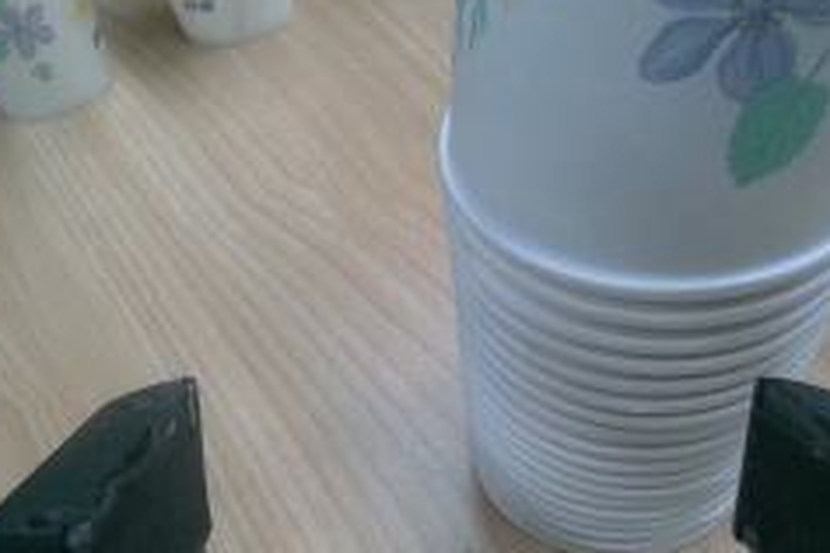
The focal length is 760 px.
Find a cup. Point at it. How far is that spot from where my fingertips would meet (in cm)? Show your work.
Where the fingertips would meet: pixel (472, 428), depth ≈ 11.2 cm
Cup: pixel (229, 1), depth ≈ 32.5 cm
Forward = object depth - fingertip depth = 32.5 - 11.2 = 21.3 cm
Right of the fingertips ≈ -8.7 cm
Down from the fingertips ≈ -17.1 cm
Distance = √(forward² + right² + down²) = √(21.3² + (-8.7)² + (-17.1)²) = 28.7 cm
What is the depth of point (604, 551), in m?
0.179
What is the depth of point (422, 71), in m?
0.312
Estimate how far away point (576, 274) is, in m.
0.111
